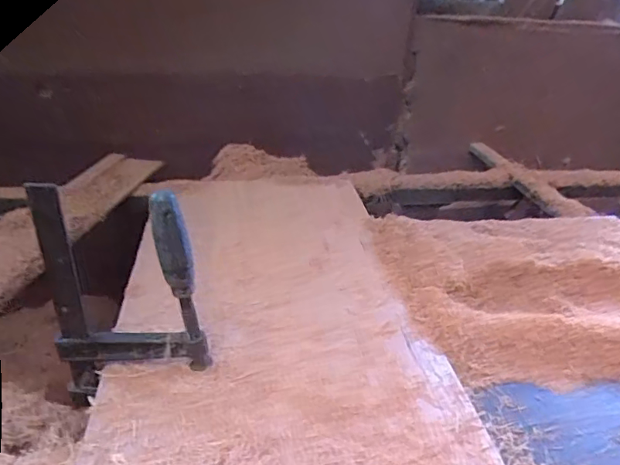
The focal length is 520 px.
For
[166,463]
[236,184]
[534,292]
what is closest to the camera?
[166,463]

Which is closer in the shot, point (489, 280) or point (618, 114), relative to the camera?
point (489, 280)

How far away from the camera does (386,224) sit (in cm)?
92.9

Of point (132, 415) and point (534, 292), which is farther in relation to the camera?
point (534, 292)

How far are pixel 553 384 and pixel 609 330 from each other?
0.125m

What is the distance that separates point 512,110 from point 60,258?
1487 millimetres

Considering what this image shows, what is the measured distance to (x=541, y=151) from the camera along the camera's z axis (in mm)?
1719

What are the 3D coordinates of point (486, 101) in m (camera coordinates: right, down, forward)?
(0.550, -0.408, 1.624)

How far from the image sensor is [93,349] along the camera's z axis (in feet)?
1.919

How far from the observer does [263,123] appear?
5.336 feet

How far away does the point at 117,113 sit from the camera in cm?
155.0

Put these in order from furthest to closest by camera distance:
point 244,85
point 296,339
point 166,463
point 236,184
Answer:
1. point 244,85
2. point 236,184
3. point 296,339
4. point 166,463

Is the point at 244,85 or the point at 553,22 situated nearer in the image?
the point at 244,85

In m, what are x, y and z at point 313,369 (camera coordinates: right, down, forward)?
(0.004, 0.157, 0.597)

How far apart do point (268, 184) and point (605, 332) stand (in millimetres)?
689

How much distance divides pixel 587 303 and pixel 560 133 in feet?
3.694

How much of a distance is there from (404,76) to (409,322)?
39.16 inches

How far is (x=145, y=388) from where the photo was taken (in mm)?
567

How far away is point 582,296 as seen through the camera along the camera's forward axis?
0.775 metres

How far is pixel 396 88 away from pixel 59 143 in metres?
1.038

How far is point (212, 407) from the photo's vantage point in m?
0.541

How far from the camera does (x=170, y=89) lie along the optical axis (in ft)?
4.741

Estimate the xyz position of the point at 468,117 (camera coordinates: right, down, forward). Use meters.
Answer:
(0.493, -0.360, 1.626)
